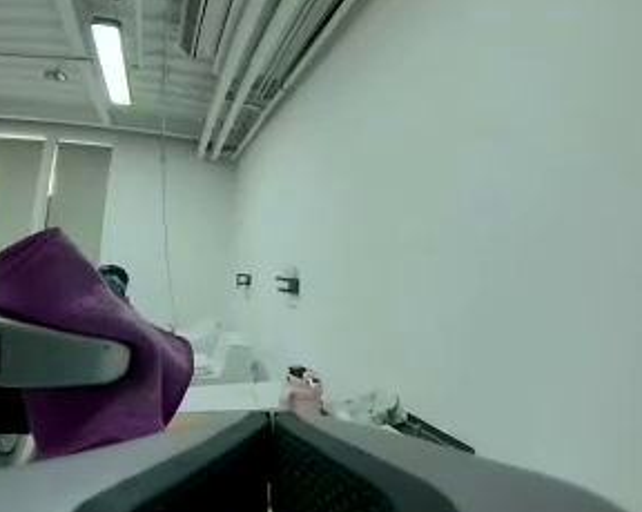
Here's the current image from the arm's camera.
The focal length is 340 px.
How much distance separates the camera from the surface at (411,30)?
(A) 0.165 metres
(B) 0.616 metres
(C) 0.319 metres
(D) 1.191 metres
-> D
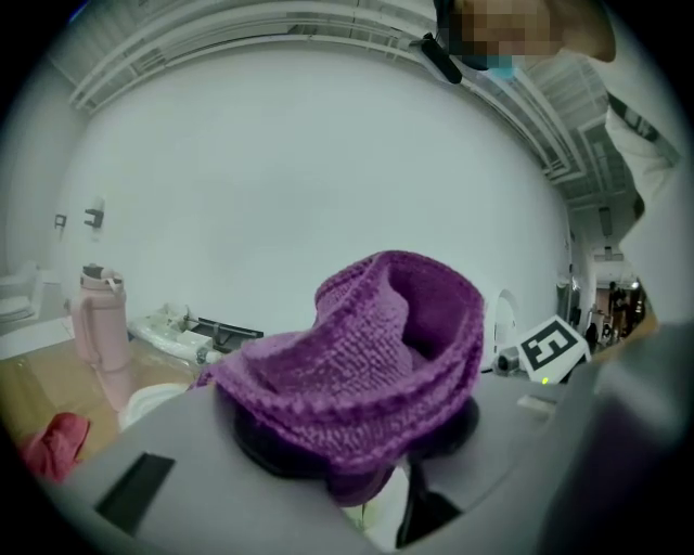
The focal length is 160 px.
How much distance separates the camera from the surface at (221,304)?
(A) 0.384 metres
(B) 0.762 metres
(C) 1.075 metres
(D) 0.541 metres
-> D
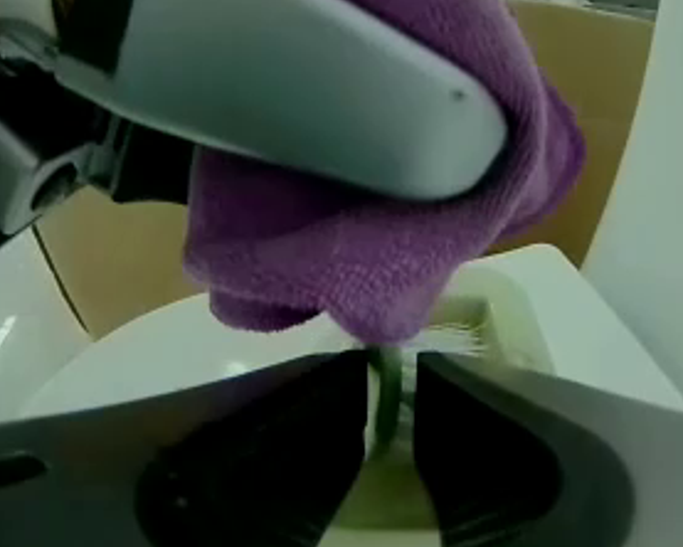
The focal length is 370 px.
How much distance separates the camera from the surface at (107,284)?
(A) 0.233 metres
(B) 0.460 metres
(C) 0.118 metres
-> B
